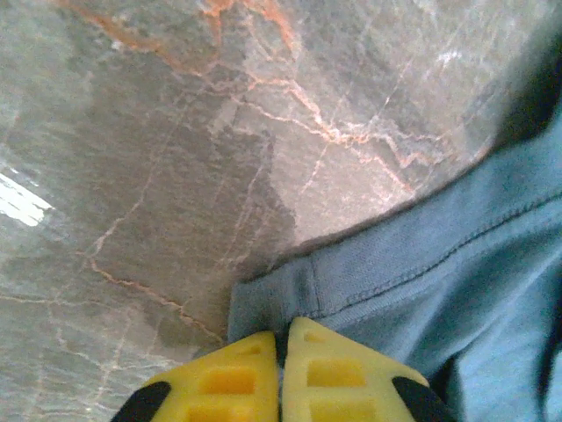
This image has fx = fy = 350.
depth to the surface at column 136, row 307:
8 cm
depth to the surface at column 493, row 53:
8 cm
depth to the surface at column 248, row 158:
7 cm
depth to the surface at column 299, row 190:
8 cm
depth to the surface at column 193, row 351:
9 cm
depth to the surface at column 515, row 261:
10 cm
